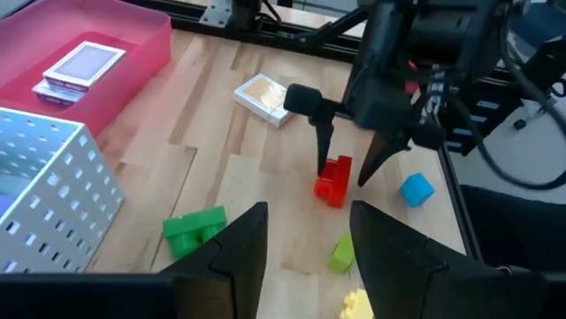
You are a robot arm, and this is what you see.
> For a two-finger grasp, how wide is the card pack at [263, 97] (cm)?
Approximately 9.4 centimeters.
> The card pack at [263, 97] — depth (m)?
Approximately 0.447 meters.
